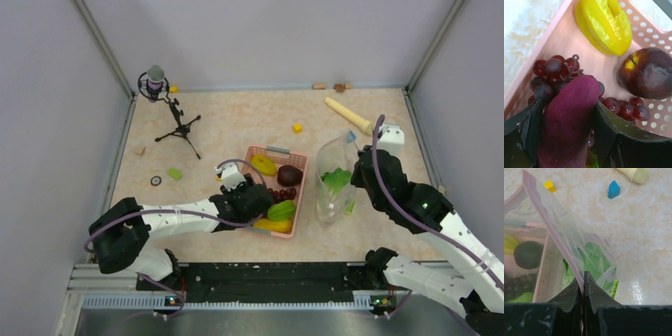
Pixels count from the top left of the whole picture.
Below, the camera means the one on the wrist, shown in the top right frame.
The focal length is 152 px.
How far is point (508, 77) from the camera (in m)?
0.190
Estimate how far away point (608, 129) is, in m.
0.078
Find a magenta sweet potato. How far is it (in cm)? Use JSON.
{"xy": [569, 119], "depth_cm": 11.3}
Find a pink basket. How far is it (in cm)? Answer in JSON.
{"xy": [520, 80], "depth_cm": 11.4}
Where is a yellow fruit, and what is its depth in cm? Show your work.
Pixel: (604, 24)
Opposite edges: (579, 27), (630, 27)
Span in the image = 630 - 579 = 51 px
Physical span: about 6.8 cm
Depth = focal length * physical span / span in the image = 152 * 6.8 / 51 = 20.3 cm
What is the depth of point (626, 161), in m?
0.058
